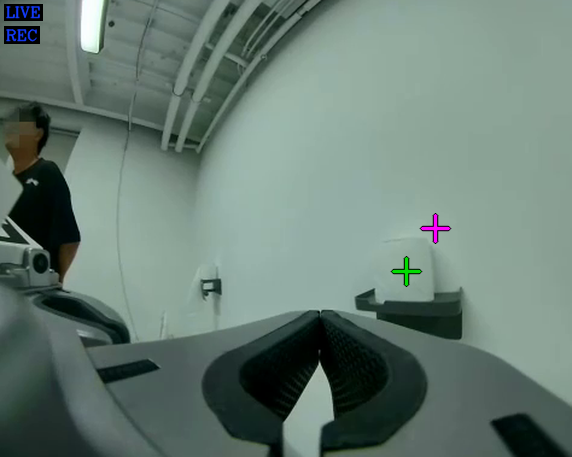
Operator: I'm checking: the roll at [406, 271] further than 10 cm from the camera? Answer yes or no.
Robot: Yes
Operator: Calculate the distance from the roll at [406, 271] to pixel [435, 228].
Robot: 11.9 cm
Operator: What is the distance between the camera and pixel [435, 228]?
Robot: 26.7 cm
